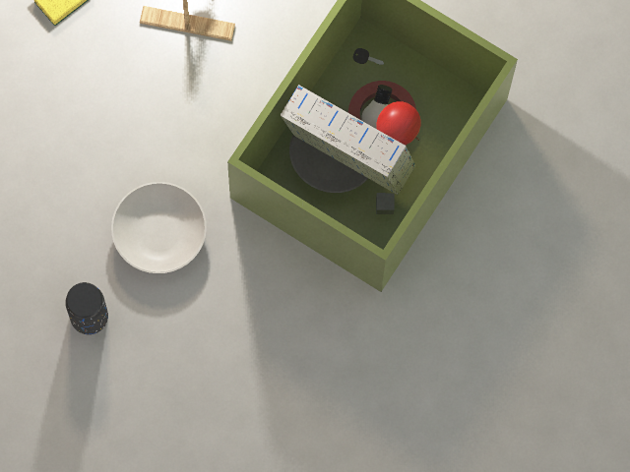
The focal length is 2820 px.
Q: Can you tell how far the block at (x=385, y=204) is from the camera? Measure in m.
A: 4.70
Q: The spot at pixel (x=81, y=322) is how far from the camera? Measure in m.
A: 4.57
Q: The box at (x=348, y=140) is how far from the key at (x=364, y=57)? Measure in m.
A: 0.30
